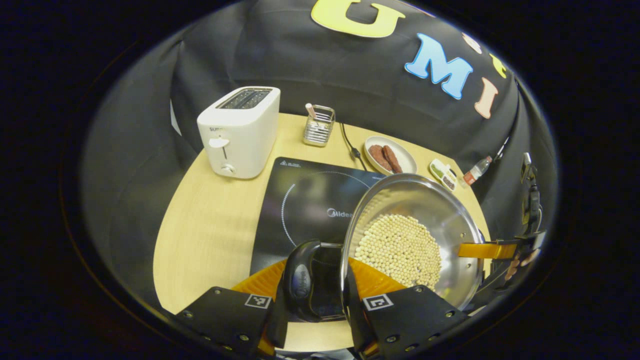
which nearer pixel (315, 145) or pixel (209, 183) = pixel (209, 183)
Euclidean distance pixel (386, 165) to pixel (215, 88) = 73.2 centimetres
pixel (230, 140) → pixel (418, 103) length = 73.3 centimetres
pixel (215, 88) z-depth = 42.8 centimetres
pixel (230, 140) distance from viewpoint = 23.8 centimetres
